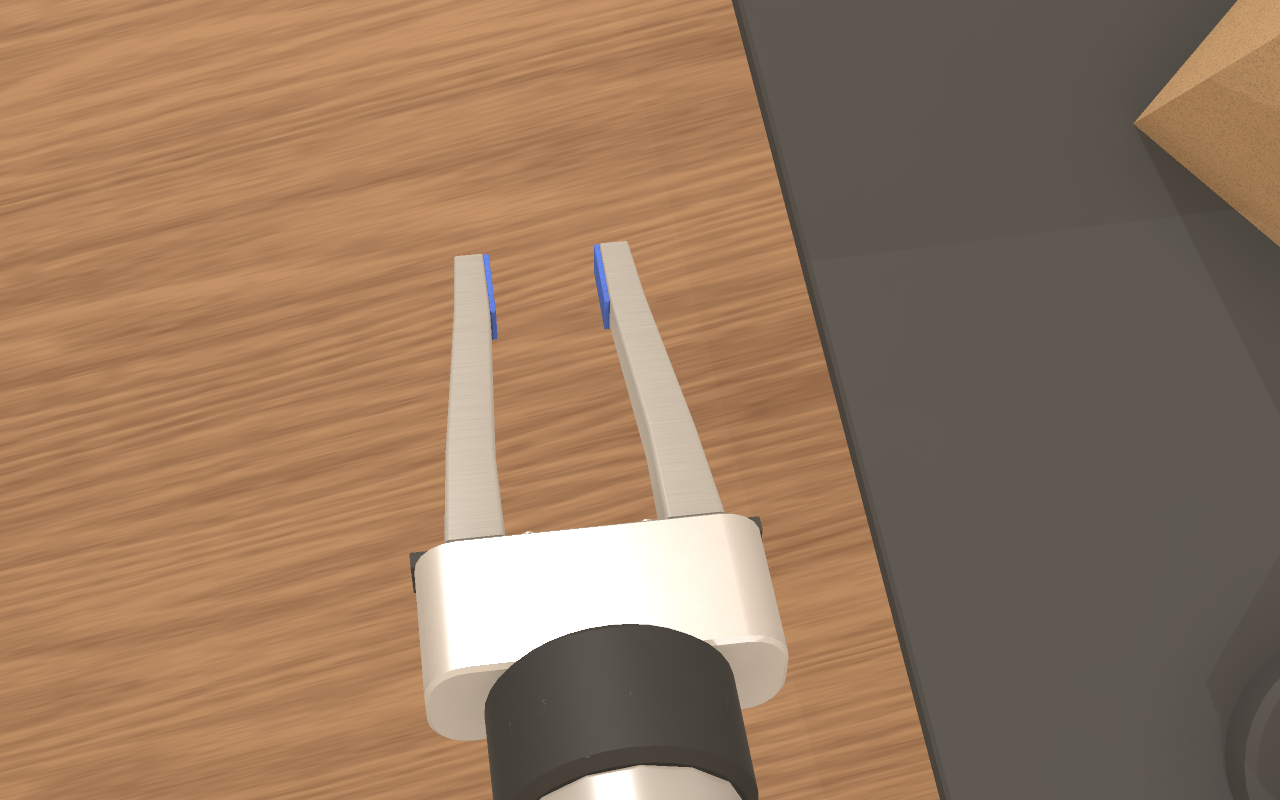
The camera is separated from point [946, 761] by 32.0 inches.
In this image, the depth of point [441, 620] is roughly 20.3 inches.
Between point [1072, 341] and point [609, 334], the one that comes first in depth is point [1072, 341].
